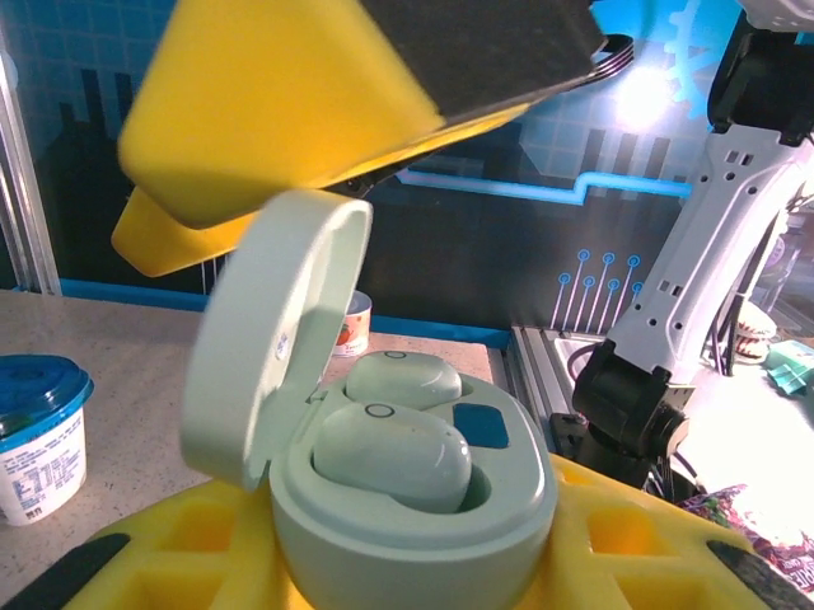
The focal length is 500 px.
> What length does the earbud near x=400, y=451 have? Use a full sentence.
A ruler laid along the earbud near x=400, y=451 would read about 2.0 cm.
> Estimate the distance from the camera to the orange-printed can. Use a full sentence.
The depth of the orange-printed can is 62.9 cm.
> how far away is the orange-printed can near x=354, y=336 from the earbud near x=400, y=451
Use a full sentence.
A string stretched from the earbud near x=400, y=451 to the orange-printed can near x=354, y=336 would measure 57.2 cm.
> How far does the camera sit from the earbud near x=400, y=451? Use a full sentence.
The earbud near x=400, y=451 appears at a camera distance of 6.1 cm.
